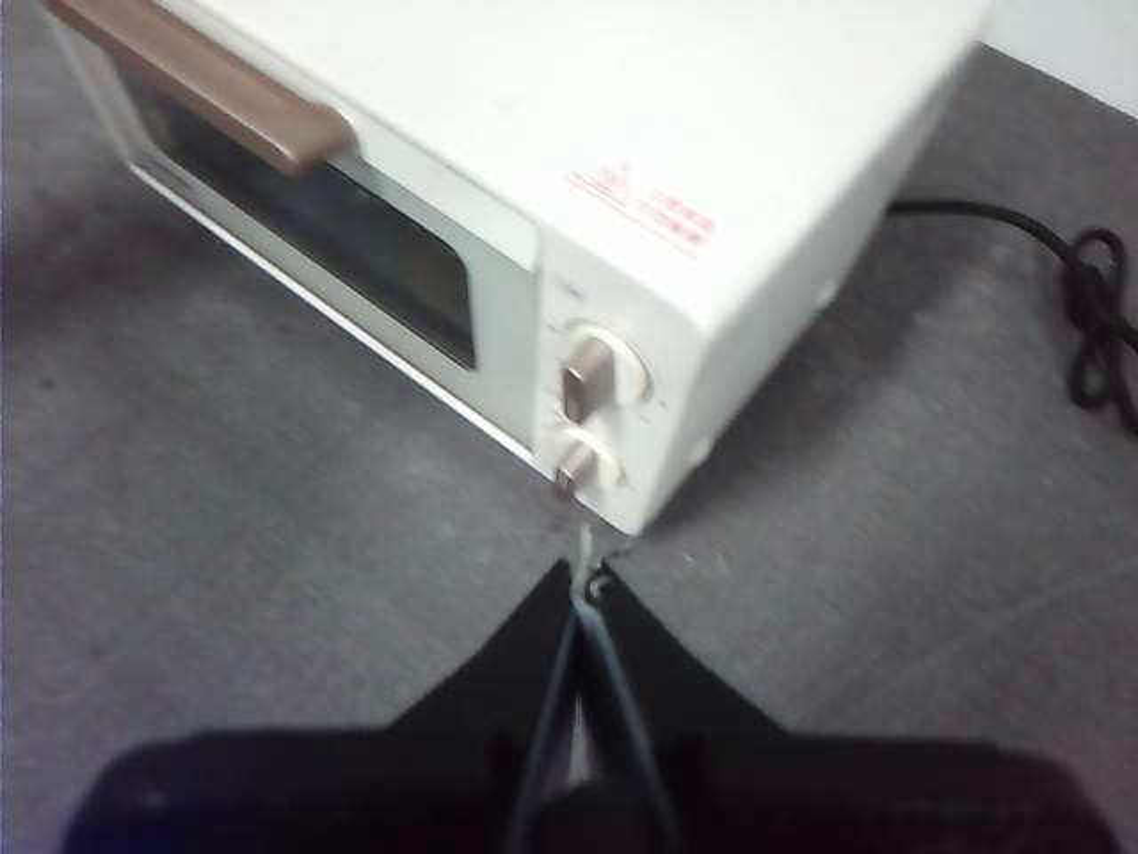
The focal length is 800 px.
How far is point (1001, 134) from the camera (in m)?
0.578
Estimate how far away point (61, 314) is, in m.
0.445
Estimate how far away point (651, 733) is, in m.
0.080
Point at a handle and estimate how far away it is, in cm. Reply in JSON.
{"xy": [290, 132], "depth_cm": 26.3}
